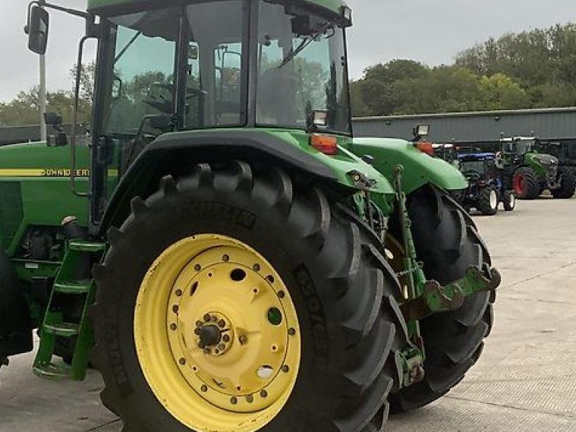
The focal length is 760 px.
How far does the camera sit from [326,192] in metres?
3.52

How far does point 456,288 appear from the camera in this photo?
3.88 metres

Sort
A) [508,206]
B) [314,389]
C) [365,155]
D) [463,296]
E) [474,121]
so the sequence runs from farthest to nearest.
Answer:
[474,121]
[508,206]
[365,155]
[463,296]
[314,389]

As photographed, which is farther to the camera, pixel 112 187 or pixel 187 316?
pixel 112 187

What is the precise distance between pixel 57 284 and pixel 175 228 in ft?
3.42

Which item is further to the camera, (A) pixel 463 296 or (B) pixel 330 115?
(B) pixel 330 115

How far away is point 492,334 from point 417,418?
2.64 m

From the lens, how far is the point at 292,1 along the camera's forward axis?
414cm

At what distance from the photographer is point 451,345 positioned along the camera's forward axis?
14.8 ft

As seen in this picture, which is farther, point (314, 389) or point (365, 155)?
point (365, 155)

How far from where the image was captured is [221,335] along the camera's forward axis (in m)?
3.53

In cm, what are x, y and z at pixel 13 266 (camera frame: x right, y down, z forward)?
(-167, 31, 458)

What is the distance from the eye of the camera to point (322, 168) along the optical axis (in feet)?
10.9

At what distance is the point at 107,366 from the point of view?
12.0 feet

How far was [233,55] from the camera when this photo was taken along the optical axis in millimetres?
3988

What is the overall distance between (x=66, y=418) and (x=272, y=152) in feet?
7.39

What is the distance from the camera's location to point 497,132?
3809 cm

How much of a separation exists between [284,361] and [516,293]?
6.30m

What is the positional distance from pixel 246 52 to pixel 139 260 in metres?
1.21

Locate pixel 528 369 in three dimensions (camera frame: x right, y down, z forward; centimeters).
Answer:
(178, 114, 582)

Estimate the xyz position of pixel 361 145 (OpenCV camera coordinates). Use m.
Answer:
(0.45, -0.43, 4.66)

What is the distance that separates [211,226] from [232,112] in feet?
2.59

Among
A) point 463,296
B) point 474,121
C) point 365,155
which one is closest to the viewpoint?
point 463,296
